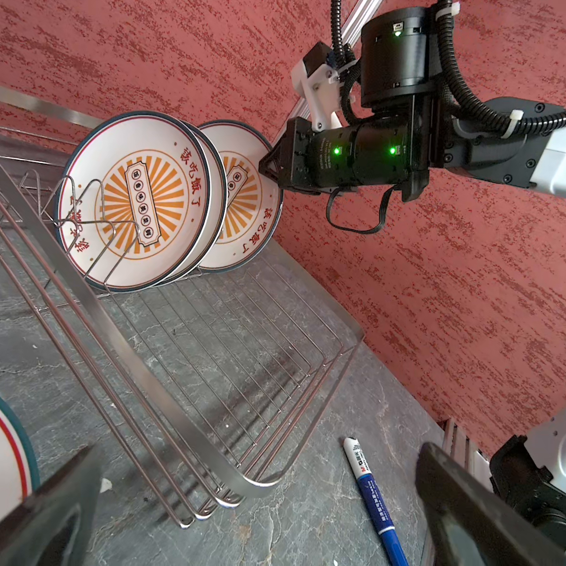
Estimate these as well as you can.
[request] To get the blue marker @ x=370, y=492 out of the picture by the shortest sideways route, do I slide it left or right?
[A] right [B] left
[reply] [A]
[request] To spot the blue marker @ x=370, y=492 near the end of an edge-to-edge sweep of the photo, should the sweep begin at the left or right edge?
[A] left [B] right
[reply] [A]
